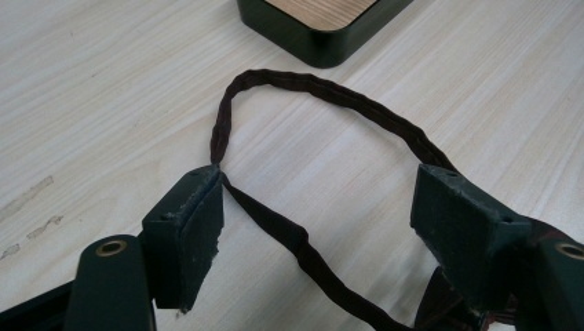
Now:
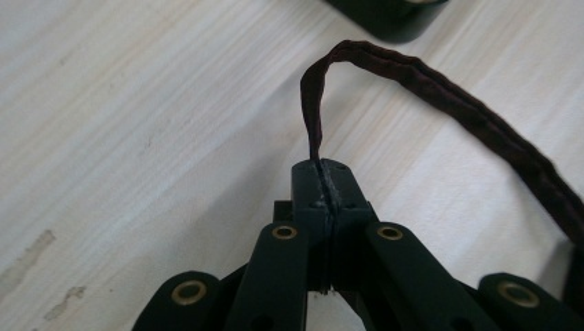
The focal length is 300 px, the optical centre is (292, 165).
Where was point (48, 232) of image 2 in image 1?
[50, 177]
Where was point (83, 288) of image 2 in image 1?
[61, 217]
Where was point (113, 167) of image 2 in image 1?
[107, 137]
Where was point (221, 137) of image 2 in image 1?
[187, 122]
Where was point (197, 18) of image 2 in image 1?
[187, 53]
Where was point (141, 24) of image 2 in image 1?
[150, 55]
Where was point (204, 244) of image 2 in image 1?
[158, 192]
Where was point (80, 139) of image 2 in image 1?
[91, 120]
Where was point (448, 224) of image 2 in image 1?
[354, 190]
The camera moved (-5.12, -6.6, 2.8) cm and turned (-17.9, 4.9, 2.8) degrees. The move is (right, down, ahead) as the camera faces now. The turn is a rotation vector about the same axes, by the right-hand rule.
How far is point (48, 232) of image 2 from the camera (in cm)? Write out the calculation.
In image 1: (50, 177)
Lens distortion: small
Corrected for the turn = (50, 177) rotated by (17.9, -4.9, -2.8) degrees = (-6, 92)
Shift in y = 92 - 232 = -140 px
Pixels from centre = 92 - 165 = -73 px
Depth = (focal length * move down - pixels from centre * move ahead) / shift = (300 * (-6.6) - (-73) * 2.8) / (-140) = (-1980 - (-204.4)) / (-140) = -1775.6 / (-140) = 12.7 cm
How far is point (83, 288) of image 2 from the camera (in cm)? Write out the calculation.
In image 1: (61, 217)
Lens distortion: small
Corrected for the turn = (61, 217) rotated by (17.9, -4.9, -2.8) degrees = (21, 135)
Shift in y = 135 - 288 = -153 px
Pixels from centre = 135 - 165 = -30 px
Depth = (focal length * move down - pixels from centre * move ahead) / shift = (300 * (-6.6) - (-30) * 2.8) / (-153) = (-1980 - (-84)) / (-153) = -1896 / (-153) = 12.4 cm
